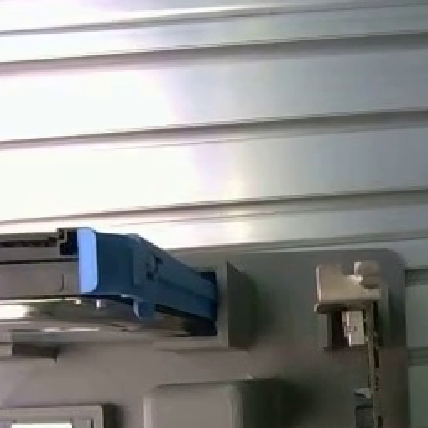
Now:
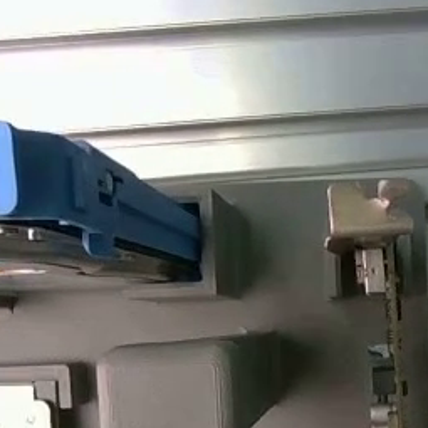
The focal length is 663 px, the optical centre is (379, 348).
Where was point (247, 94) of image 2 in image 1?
[251, 180]
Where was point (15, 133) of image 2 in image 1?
[98, 236]
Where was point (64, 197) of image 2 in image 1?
[126, 278]
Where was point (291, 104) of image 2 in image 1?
[288, 188]
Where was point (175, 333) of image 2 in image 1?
[192, 378]
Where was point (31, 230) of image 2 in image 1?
[99, 301]
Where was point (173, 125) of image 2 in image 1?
[194, 205]
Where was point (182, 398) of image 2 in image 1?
[206, 423]
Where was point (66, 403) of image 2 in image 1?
out of view
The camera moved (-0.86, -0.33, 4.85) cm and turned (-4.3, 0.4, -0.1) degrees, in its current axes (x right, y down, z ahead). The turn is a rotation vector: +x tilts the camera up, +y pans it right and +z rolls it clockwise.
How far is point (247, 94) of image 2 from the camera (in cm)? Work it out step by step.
Same point in image 1: (251, 180)
Lens distortion: small
Corrected for the turn = (251, 180) rotated by (4.3, -0.4, 0.1) degrees = (244, 125)
Shift in y = 125 - 94 = 31 px
Pixels from centre = 125 - 348 = -223 px
Depth = (focal length × move down - pixels from centre × move ahead) / shift = (663 × (-0.33) - (-223) × 4.85) / 31 = (-218.79 - (-1081.55)) / 31 = 862.76 / 31 = 27.8 cm
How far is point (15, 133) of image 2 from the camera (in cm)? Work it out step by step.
Same point in image 1: (98, 236)
Lens distortion: small
Corrected for the turn = (98, 236) rotated by (4.3, -0.4, 0.1) degrees = (88, 183)
Shift in x = 88 - 15 = 73 px
Pixels from centre = 88 - 379 = -291 px
Depth = (focal length × move right - pixels from centre × move ahead) / shift = (663 × (-0.86) - (-291) × 4.85) / 73 = (-570.18 - (-1411.35)) / 73 = 841.17 / 73 = 11.5 cm
